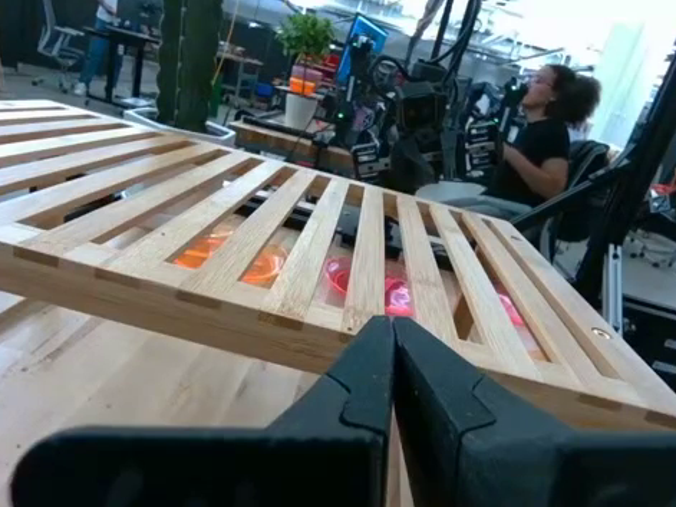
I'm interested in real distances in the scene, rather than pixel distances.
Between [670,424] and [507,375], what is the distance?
0.059 m

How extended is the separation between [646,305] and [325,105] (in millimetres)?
1647

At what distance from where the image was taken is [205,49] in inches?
23.16

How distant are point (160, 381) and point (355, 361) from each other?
31.9 cm

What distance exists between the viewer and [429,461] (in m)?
0.071

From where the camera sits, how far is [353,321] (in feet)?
0.507

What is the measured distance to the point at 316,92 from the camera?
87.61 inches

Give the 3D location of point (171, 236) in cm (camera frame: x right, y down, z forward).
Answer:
(-6.4, -0.7, 18.1)

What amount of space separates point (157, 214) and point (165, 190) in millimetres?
16

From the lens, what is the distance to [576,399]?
14.7 centimetres

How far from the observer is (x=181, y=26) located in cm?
56.0

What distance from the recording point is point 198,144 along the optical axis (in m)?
0.377

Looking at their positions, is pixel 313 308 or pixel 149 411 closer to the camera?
pixel 313 308

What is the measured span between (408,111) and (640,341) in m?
0.576

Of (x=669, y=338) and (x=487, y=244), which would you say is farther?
(x=669, y=338)

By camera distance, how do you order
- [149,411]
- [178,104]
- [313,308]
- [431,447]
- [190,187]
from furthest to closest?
[178,104], [149,411], [190,187], [313,308], [431,447]

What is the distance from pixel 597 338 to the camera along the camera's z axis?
0.185m

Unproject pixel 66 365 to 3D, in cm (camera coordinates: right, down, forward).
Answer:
(-20.1, 8.3, 34.8)

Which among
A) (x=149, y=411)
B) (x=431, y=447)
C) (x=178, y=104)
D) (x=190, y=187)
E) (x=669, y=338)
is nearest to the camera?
(x=431, y=447)

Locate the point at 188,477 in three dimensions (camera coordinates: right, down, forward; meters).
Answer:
(-0.011, 0.017, 0.035)

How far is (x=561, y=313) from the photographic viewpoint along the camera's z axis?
206 millimetres
